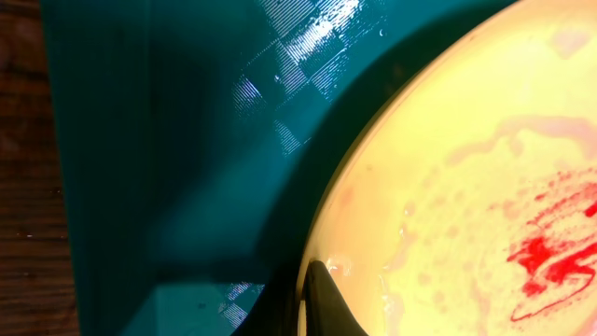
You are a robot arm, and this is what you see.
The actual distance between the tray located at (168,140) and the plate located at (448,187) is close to 3in.
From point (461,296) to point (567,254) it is 2in.
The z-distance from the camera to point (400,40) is 3in.
